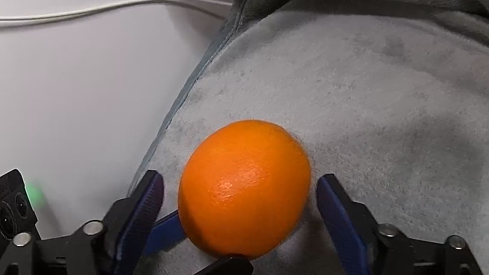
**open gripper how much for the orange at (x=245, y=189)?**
62 mm

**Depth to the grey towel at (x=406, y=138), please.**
117 mm

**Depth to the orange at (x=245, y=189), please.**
103 mm

